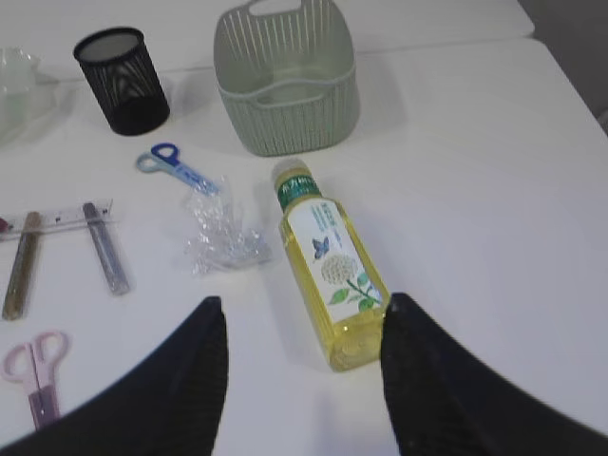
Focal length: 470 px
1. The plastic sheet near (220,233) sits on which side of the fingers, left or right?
left
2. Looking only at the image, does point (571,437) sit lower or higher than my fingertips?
lower
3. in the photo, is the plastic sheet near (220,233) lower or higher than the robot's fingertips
higher
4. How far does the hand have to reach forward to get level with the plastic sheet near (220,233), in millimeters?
324 millimetres
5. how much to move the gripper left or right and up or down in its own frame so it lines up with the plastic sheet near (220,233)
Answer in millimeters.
left by 76 millimetres, down by 144 millimetres
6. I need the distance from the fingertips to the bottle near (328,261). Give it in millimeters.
239 millimetres
